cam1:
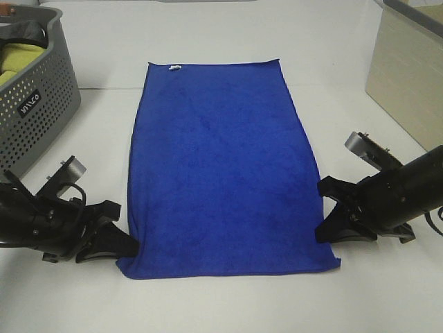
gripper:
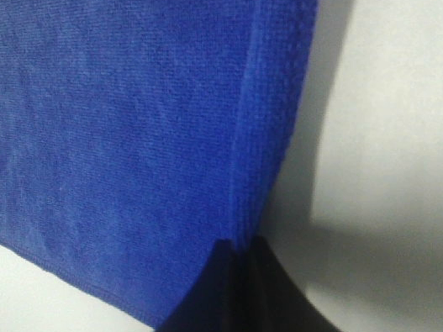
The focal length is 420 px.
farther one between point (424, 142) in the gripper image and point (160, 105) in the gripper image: point (160, 105) in the gripper image
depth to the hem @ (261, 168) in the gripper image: 111 millimetres
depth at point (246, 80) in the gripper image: 108 millimetres
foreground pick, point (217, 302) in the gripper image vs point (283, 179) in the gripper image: point (217, 302) in the gripper image
